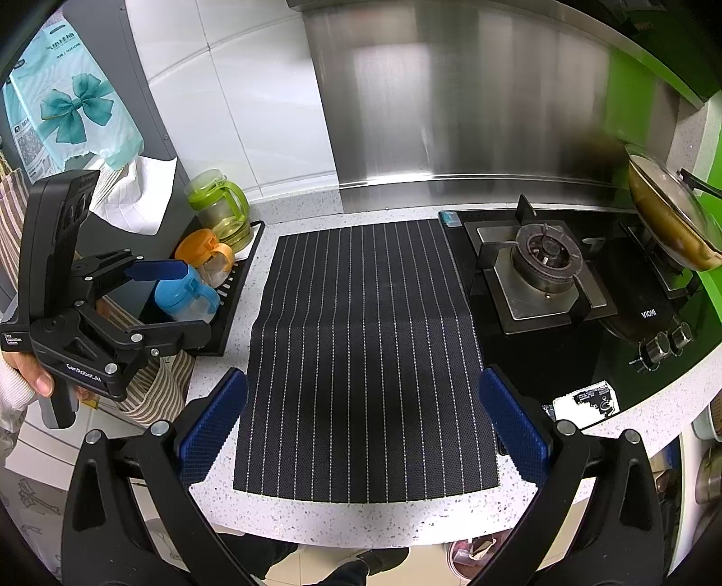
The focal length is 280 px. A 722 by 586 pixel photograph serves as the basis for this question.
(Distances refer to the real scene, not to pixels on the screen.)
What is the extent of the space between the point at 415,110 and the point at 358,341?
370mm

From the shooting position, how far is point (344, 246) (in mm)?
467

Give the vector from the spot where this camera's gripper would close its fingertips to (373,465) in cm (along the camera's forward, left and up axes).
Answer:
(12.5, -1.2, -14.8)

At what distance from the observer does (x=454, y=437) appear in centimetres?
26.0

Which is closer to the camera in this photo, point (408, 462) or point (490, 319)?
point (408, 462)

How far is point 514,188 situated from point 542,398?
0.40 meters

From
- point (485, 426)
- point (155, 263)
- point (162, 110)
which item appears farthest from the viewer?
point (162, 110)

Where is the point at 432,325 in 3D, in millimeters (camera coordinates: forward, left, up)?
(350, -92, -43)

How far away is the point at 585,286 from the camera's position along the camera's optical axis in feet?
1.09

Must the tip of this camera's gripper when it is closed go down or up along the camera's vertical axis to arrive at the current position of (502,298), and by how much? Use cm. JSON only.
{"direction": "up", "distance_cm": 2.8}

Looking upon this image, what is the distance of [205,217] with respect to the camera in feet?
1.42

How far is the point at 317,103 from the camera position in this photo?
364 millimetres

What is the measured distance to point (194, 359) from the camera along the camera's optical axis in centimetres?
36.5

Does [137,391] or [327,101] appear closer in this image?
[137,391]

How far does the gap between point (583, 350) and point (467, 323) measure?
176mm

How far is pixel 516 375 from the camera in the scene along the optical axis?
285mm

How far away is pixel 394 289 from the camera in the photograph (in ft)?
1.30

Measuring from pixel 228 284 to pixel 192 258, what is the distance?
0.279 feet

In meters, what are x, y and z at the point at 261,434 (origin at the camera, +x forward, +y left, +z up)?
(0.288, 0.119, -0.171)

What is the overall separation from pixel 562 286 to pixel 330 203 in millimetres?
425

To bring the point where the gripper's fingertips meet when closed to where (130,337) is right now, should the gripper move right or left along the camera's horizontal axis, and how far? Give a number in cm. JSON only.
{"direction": "left", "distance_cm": 13.1}

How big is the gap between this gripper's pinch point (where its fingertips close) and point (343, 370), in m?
0.21

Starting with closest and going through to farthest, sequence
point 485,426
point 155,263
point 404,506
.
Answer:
1. point 155,263
2. point 404,506
3. point 485,426

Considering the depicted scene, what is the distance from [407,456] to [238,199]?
477 mm

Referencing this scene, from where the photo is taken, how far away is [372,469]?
0.25m

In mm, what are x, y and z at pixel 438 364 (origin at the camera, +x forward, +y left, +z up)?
(317, -93, -87)
